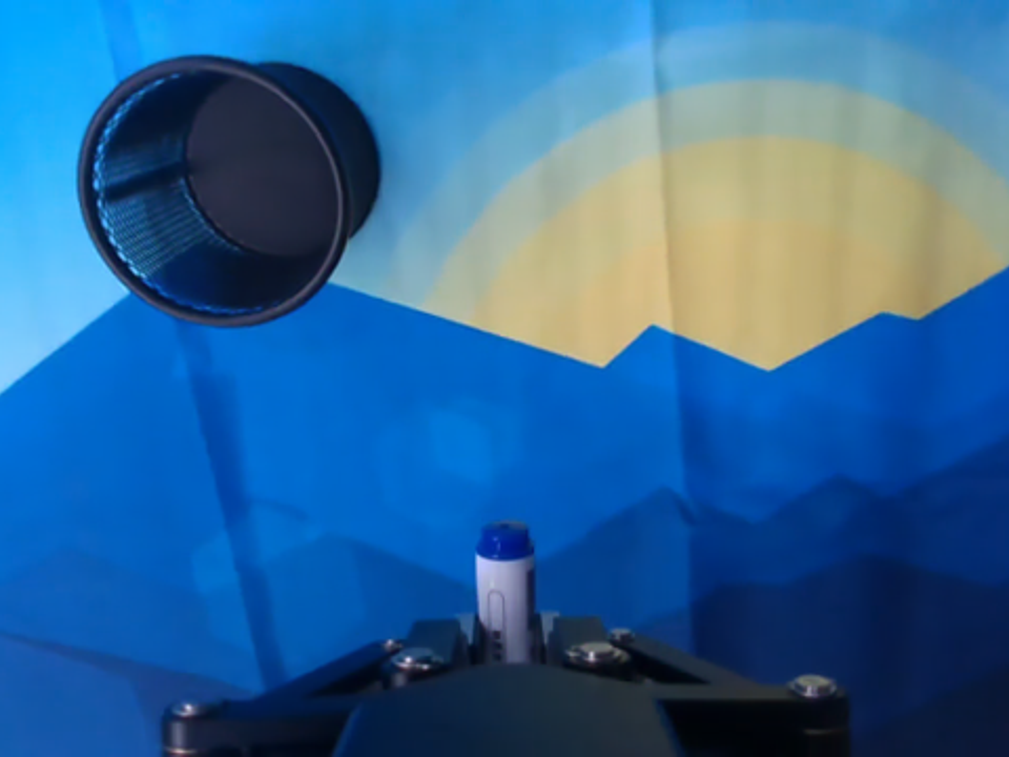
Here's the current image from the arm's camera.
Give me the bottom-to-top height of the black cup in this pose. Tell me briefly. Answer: The black cup stands 9.7cm high.
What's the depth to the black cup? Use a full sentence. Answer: The camera's distance to the black cup comes out to 40.5cm.
